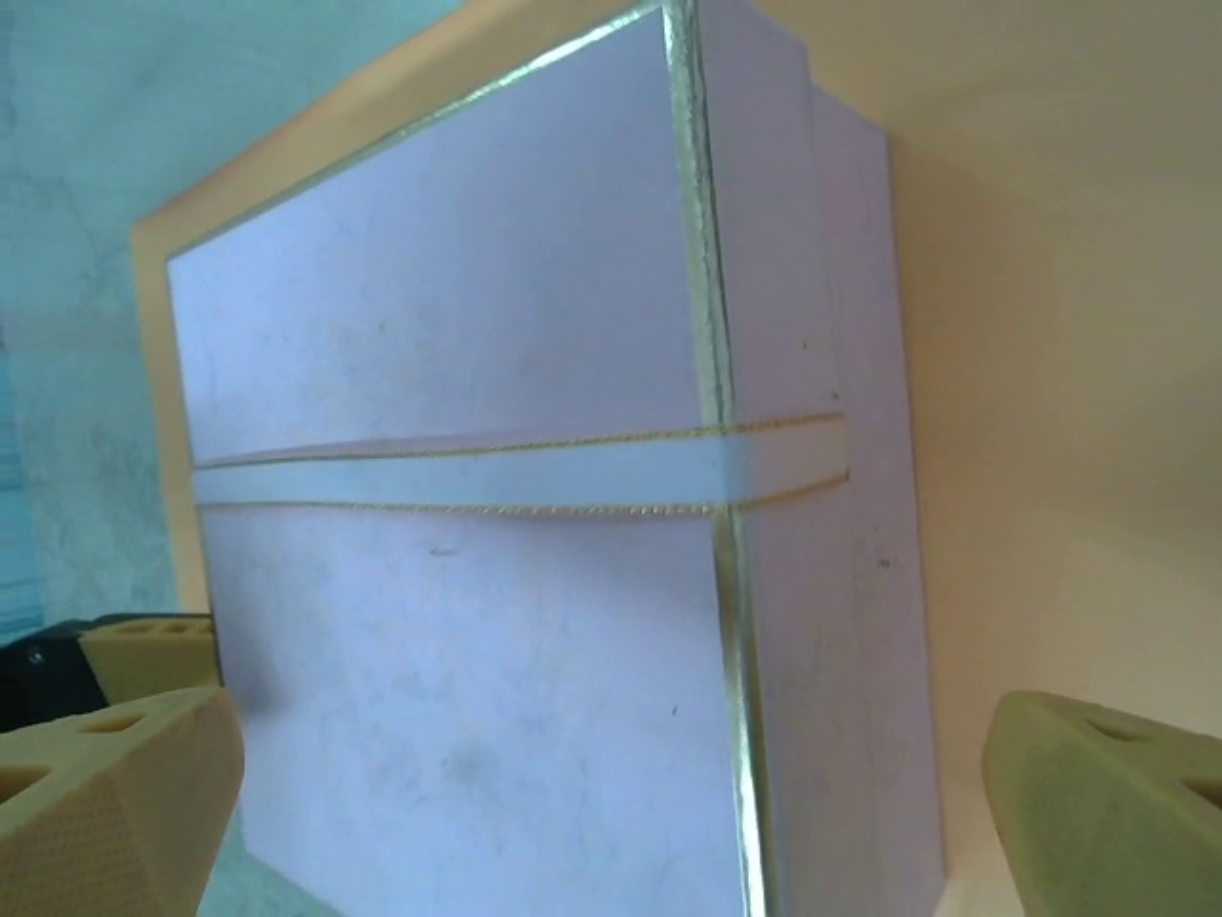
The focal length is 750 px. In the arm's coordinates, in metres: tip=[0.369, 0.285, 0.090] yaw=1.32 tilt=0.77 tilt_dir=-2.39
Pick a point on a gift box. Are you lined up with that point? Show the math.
Gift box: pixel (524, 342)
Where the gripper would land if it went straight down: (640, 710)
Offset right in the image ≈ -0.018 m
Offset up in the image ≈ 0.048 m
Image right, in the arm's axes = (cos(yaw), sin(yaw)) = (cos(1.32), sin(1.32)) = (0.248, 0.969)
Image up, in the arm's axes = (-sin(yaw), cos(yaw)) = (-0.969, 0.248)
Move = offset right × image right + offset up × image up = -0.018 × (0.248, 0.969) + 0.048 × (-0.969, 0.248) = (-0.051, -0.006) m
New position = tip + move = (0.369, 0.285) + (-0.051, -0.006) = (0.318, 0.279) m
Length of the move = √((-0.051)² + (-0.006)²) = 0.051 m
Lined up (within 0.02 m)? 0.051 ≥ 0.02, so no
